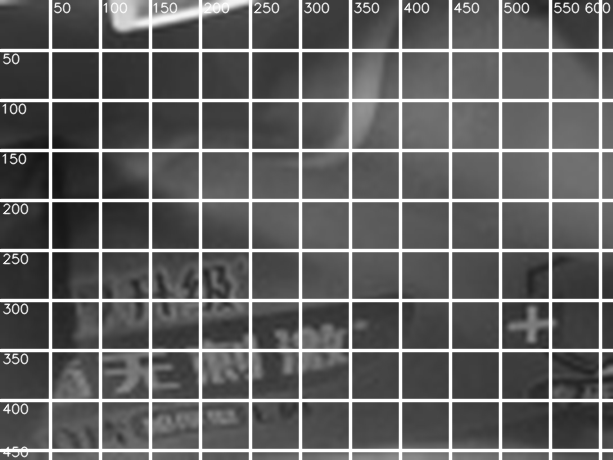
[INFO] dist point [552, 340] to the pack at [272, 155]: 4cm.
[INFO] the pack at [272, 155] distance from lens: 9cm.
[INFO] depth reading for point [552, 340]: 12cm.
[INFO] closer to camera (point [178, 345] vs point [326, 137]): Point [326, 137].
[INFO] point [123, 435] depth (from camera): 13cm.
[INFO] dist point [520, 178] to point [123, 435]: 6cm.
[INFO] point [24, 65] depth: 8cm.
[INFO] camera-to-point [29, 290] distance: 8cm.
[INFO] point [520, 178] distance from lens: 9cm.
